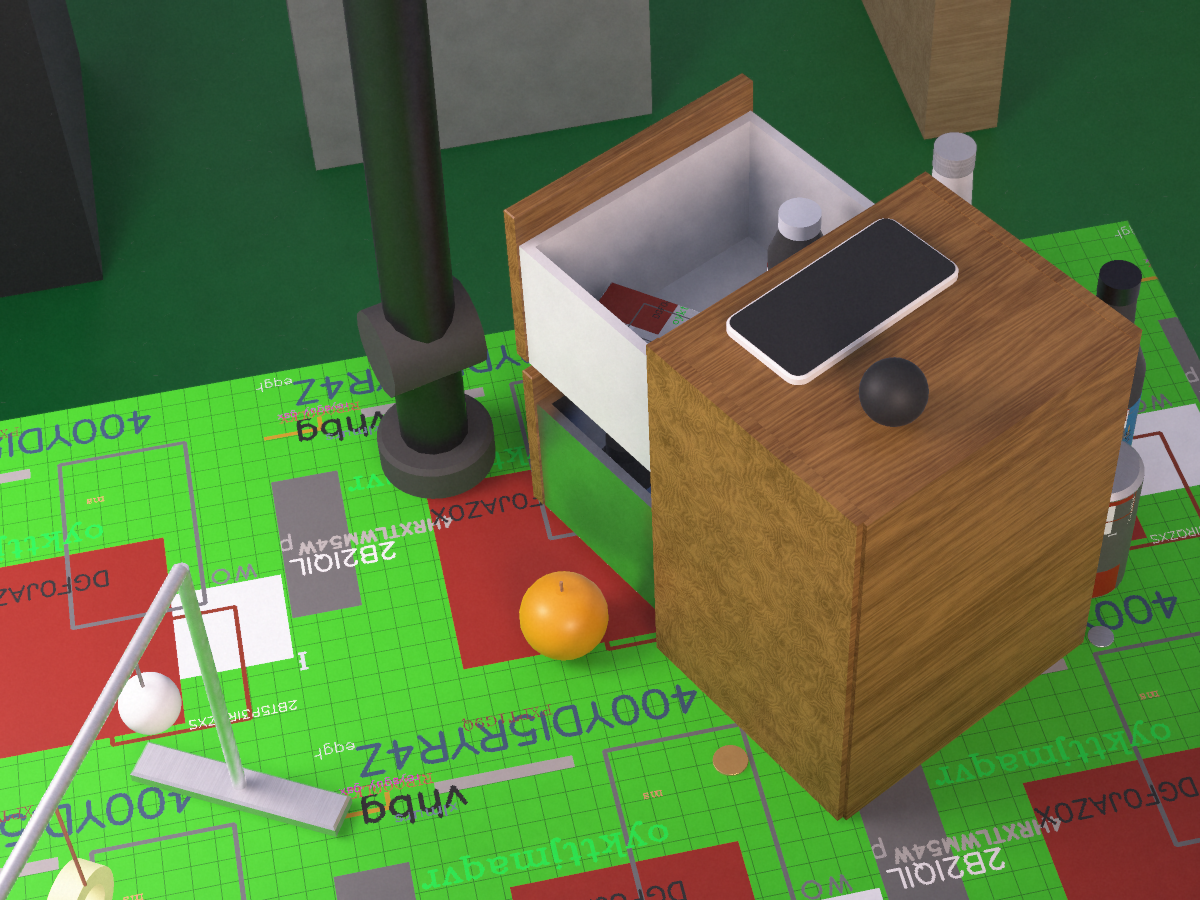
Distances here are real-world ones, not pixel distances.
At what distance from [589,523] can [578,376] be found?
16.4 cm

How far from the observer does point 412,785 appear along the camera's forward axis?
5.708 feet

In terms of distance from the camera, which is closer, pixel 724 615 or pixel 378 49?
pixel 378 49

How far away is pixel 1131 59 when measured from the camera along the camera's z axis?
11.294 feet

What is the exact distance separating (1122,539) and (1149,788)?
0.185m

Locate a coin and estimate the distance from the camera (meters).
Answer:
(1100, 636), 1.800 meters

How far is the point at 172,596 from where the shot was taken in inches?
60.17

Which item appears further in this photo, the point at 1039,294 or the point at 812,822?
the point at 812,822

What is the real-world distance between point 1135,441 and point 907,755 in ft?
1.228

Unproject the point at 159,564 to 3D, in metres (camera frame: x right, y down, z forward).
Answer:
(-0.342, 0.089, 1.882)

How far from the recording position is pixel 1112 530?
1.761 metres

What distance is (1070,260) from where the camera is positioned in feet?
6.763

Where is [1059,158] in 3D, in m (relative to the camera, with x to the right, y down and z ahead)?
(0.629, -0.399, 3.313)

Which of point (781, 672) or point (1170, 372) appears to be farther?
point (1170, 372)

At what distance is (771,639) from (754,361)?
0.206 metres

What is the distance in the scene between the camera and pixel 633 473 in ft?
5.931

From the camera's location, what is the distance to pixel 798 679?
163.8 centimetres

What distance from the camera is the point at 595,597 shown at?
1.779 metres
